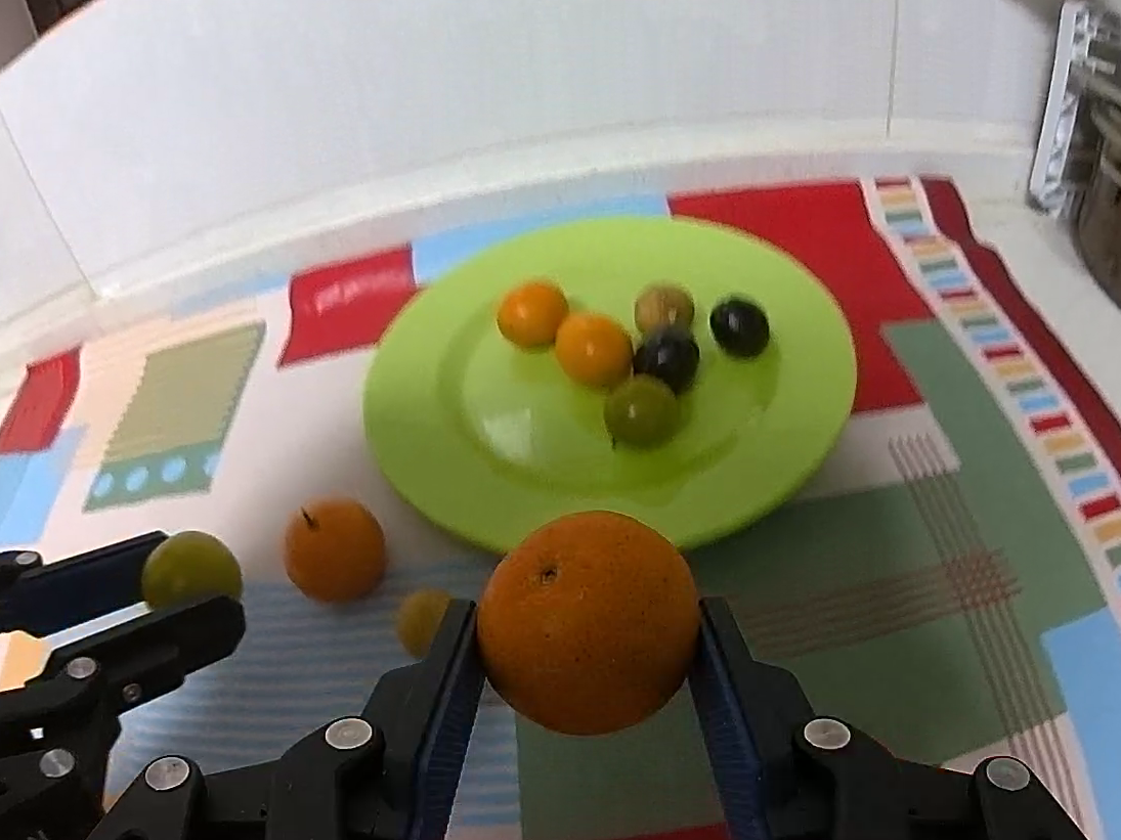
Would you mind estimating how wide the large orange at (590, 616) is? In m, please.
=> 0.037
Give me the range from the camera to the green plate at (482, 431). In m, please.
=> 0.269
